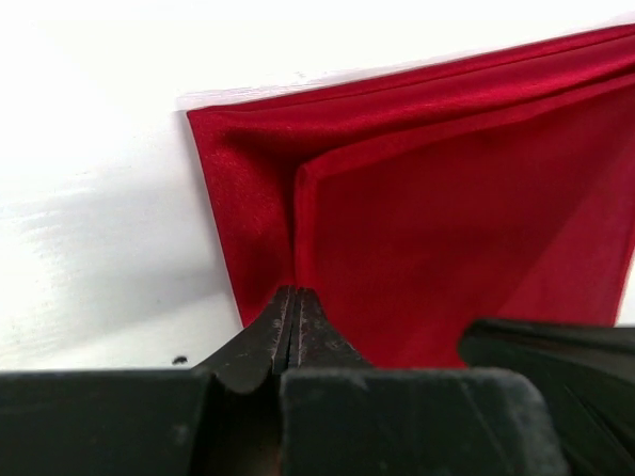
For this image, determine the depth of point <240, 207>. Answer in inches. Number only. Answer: 5.7
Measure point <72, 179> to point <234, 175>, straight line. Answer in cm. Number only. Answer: 4.8
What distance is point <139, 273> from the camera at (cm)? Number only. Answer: 14.2
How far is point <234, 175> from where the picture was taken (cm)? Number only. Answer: 14.0
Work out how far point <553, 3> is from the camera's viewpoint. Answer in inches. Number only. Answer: 6.6
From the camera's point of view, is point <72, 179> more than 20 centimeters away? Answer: nope
